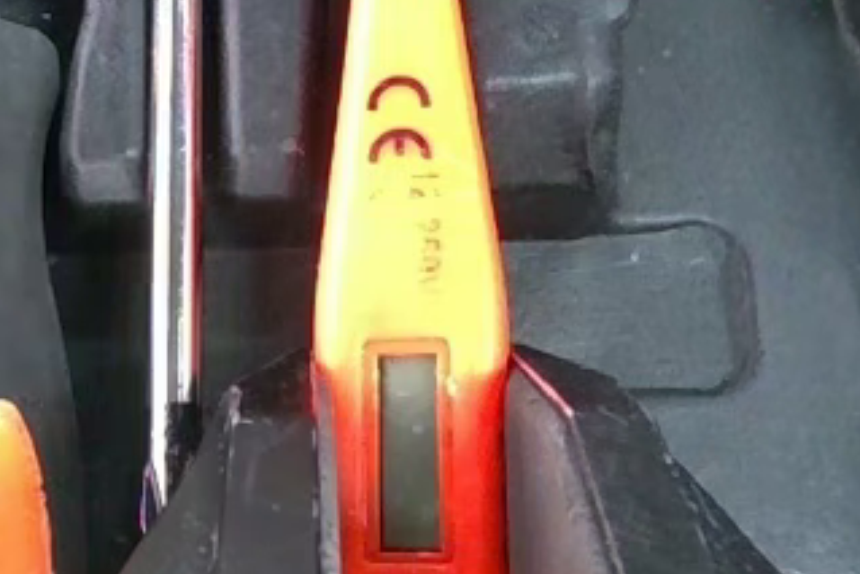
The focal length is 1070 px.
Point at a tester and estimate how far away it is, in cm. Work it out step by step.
Location: (394, 219)
Endpoints: (315, 316), (509, 313)
Size in the image = √((509 - 315)² + (316 - 313)²) = 194 px
True size ≈ 1.7 cm
Distance from the camera = focal length × true size / size in the image = 1070 × 1.7 / 194 = 9.4 cm
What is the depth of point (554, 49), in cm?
10.1
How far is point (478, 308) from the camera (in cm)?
9.1
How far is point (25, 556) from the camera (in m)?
0.09
